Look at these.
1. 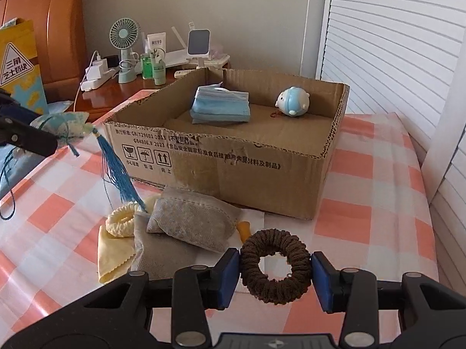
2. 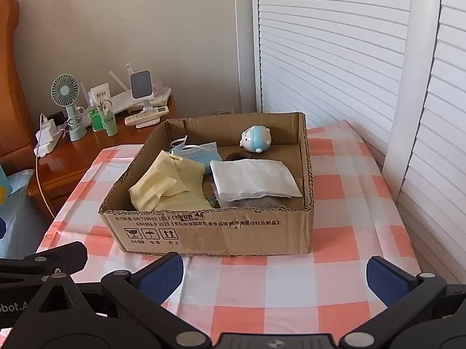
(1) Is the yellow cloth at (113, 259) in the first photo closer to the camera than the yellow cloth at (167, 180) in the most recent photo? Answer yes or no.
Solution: Yes
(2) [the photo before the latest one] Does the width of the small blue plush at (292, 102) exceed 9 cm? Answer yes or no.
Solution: No
